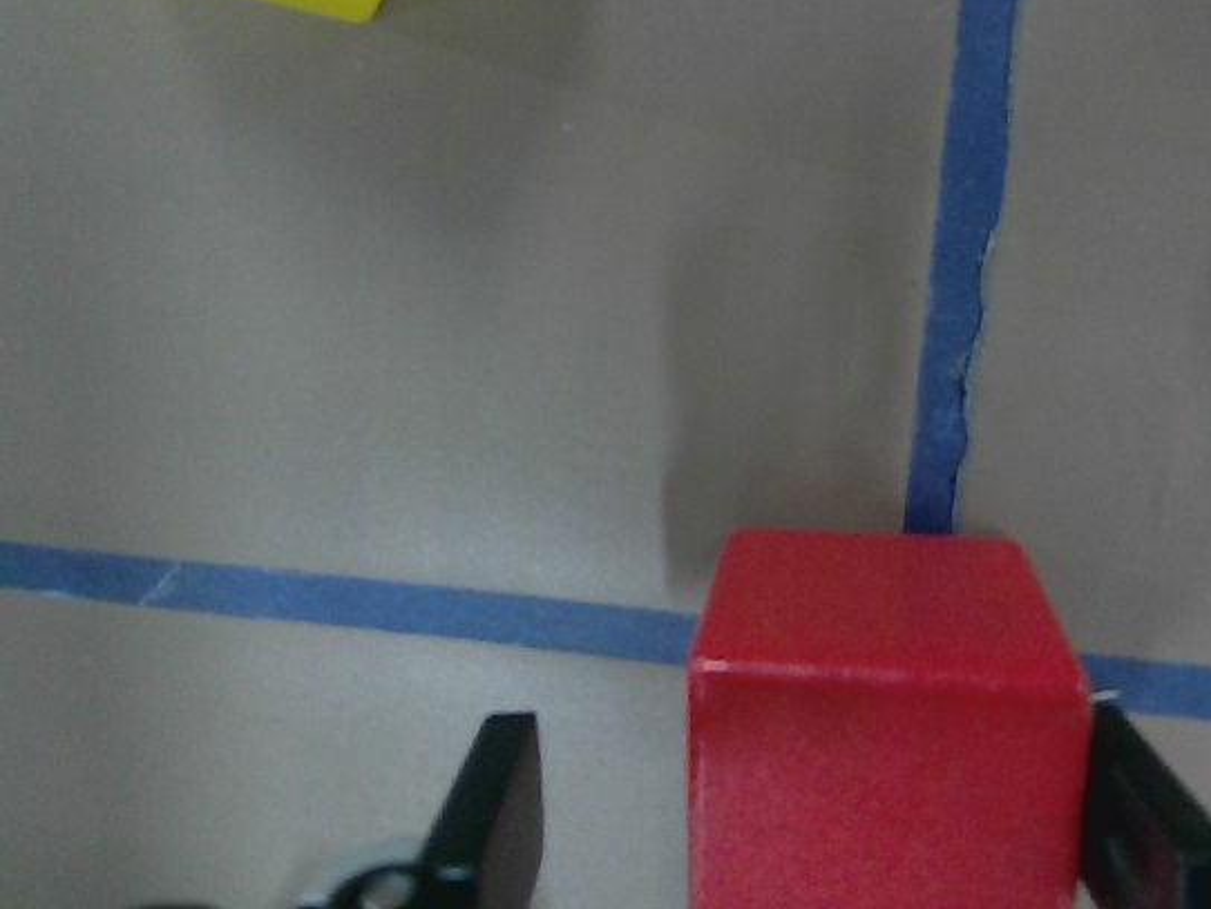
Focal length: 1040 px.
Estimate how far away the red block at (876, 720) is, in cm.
12.9
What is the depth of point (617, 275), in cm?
17.2
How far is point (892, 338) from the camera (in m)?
0.17
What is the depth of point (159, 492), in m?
0.19
